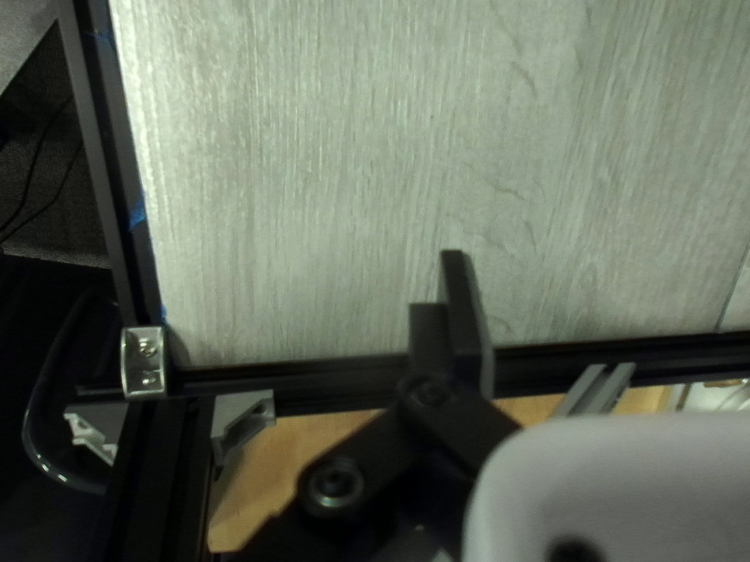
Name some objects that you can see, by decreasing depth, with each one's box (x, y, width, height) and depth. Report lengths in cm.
silver metal corner bracket: [120, 326, 48, 74], 30.4 cm
silver metal corner bracket: [210, 390, 66, 80], 29.7 cm
silver metal corner bracket: [63, 402, 65, 64], 29.2 cm

